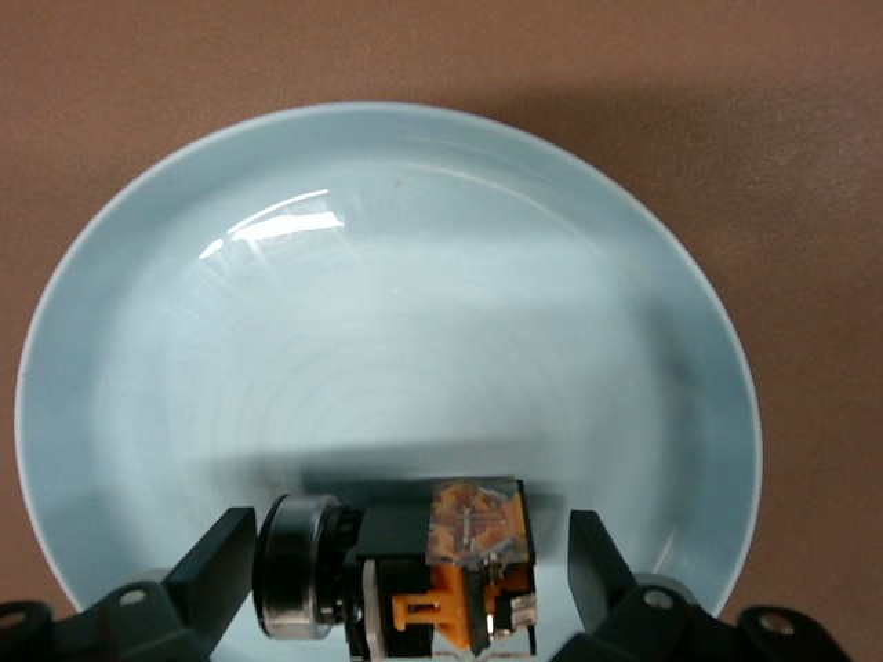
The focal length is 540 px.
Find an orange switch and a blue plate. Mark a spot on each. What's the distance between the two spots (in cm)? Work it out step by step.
Orange switch: pixel (442, 573), depth ≈ 12.1 cm
Blue plate: pixel (414, 208), depth ≈ 12.5 cm
Offset in the image plane ≈ 8.4 cm
Depth offset = 12.5 - 12.1 = 0.4 cm
Straight-line distance = sqrt(offset in the image plane^2 + depth offset^2) = sqrt(8.4^2 + 0.4^2) = 8.4 cm
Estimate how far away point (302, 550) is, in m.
0.13
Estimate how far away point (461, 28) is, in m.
0.12
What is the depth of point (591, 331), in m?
0.13
